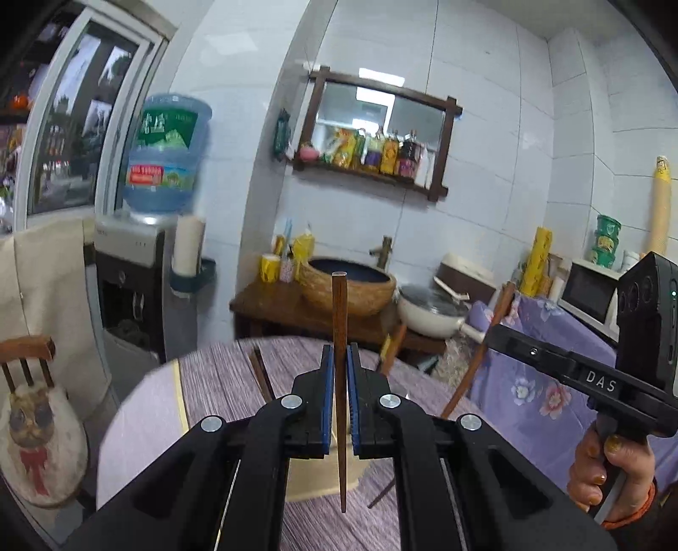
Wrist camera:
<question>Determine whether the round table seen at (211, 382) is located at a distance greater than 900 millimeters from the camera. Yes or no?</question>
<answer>No</answer>
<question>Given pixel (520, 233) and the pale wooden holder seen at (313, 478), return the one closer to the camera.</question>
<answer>The pale wooden holder seen at (313, 478)</answer>
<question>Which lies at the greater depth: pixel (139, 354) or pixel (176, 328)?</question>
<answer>Pixel (176, 328)</answer>
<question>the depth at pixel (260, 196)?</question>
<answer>927 millimeters</answer>
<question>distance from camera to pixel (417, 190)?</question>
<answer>1097 millimeters</answer>
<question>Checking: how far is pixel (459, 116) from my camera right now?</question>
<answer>1033 millimeters</answer>
